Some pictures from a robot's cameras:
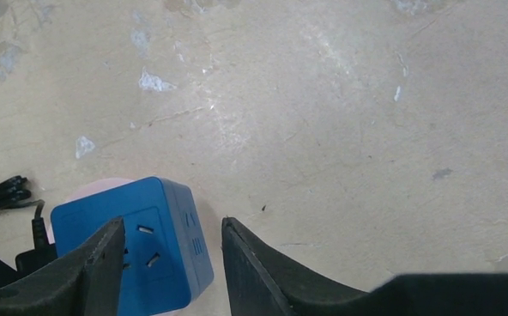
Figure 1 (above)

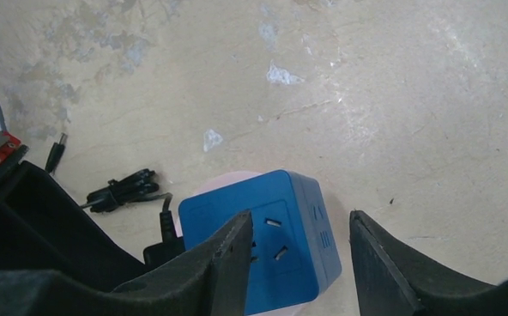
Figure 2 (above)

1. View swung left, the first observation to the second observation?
Yes.
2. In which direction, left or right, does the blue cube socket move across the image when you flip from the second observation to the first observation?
Left.
